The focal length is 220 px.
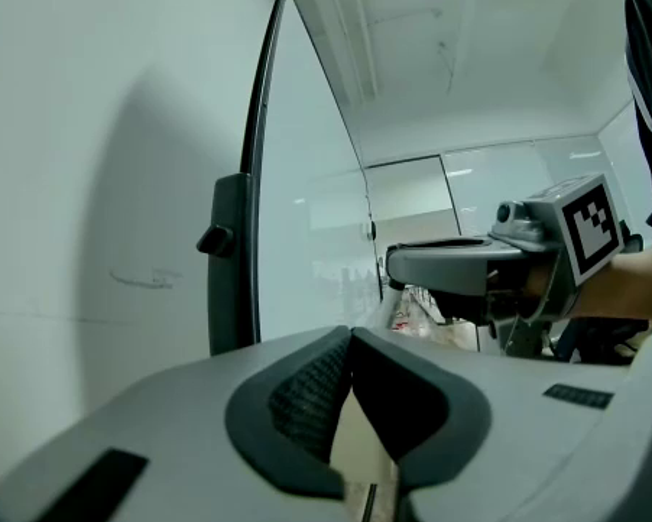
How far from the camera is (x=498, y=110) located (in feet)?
6.298

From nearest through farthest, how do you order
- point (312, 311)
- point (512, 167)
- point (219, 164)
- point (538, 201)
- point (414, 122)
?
point (538, 201)
point (312, 311)
point (219, 164)
point (512, 167)
point (414, 122)

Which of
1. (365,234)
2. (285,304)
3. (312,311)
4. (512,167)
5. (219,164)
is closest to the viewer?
(285,304)

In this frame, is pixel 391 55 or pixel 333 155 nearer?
pixel 333 155

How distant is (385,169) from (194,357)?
2698mm

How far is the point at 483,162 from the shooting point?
2.001 metres

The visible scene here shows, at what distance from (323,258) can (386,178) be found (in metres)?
2.462

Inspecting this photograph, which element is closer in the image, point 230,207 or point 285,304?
point 230,207

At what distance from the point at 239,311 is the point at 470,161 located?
285.1cm

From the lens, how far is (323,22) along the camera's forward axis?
139.6 cm

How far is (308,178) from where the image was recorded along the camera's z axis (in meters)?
0.361

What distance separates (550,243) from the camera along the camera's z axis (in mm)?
109

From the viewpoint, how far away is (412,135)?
2.336m

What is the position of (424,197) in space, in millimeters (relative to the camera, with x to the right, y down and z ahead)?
(1162, -731, 2327)

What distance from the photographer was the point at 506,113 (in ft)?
6.161

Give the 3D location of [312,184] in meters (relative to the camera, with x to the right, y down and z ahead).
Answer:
(-0.026, -0.140, 0.382)

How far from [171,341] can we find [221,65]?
0.793 meters

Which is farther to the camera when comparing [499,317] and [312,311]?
[312,311]

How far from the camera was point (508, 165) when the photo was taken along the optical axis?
189.4cm

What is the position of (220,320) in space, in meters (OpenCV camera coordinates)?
(-0.077, 0.045, 0.155)

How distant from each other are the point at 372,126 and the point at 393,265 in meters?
3.029

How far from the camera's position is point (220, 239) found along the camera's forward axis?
0.500ft

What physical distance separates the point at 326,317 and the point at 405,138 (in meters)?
2.781
